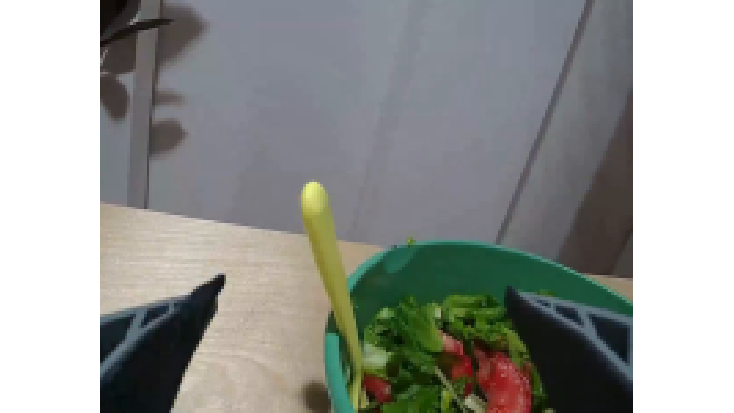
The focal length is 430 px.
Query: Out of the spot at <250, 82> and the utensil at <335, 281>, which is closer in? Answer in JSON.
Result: {"result": "utensil at <335, 281>"}
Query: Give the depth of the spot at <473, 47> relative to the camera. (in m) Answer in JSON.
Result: {"result_m": 1.27}
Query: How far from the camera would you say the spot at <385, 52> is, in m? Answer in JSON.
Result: {"result_m": 1.41}
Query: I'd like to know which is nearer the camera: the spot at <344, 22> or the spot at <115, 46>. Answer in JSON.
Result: {"result": "spot at <115, 46>"}
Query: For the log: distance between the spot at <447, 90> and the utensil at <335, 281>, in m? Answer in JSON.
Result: {"result_m": 1.24}
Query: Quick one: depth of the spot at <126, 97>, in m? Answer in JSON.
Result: {"result_m": 1.21}
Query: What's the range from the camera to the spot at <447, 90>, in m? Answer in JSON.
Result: {"result_m": 1.33}
